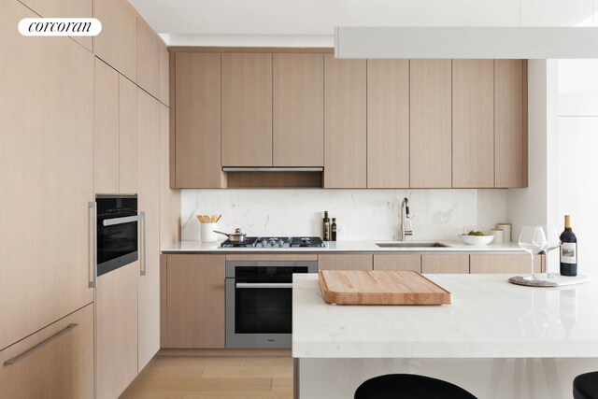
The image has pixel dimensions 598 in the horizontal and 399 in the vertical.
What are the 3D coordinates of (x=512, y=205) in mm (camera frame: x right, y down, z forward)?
(1909, 50, 4004)

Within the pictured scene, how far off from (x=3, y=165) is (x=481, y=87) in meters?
3.45

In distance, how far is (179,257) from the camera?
3.45m

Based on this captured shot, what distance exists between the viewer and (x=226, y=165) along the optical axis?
372 cm

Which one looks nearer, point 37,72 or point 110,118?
point 37,72

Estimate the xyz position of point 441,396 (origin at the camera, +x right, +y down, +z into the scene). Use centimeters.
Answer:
(42, 58, 131)

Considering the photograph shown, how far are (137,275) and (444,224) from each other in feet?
8.81

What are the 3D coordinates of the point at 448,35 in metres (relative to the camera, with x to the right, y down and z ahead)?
(0.58, -0.63, 1.73)

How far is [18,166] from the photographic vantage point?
165 cm

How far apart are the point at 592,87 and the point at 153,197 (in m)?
3.53

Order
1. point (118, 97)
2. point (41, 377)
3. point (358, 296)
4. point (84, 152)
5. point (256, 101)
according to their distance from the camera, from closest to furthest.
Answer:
point (358, 296) → point (41, 377) → point (84, 152) → point (118, 97) → point (256, 101)

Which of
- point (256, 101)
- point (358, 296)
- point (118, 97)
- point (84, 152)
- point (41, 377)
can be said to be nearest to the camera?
point (358, 296)

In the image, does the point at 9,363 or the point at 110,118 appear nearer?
the point at 9,363

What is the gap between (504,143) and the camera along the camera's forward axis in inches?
148

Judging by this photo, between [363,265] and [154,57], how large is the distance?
2218 millimetres

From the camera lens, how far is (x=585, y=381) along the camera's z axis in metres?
1.33

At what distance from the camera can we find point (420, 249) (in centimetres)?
343

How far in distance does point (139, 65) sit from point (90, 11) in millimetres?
744

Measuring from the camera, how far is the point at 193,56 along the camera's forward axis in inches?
145

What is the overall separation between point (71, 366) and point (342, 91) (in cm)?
274

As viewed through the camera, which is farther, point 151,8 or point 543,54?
point 151,8

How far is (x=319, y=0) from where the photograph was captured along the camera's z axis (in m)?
2.94

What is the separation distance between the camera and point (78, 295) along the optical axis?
2104mm
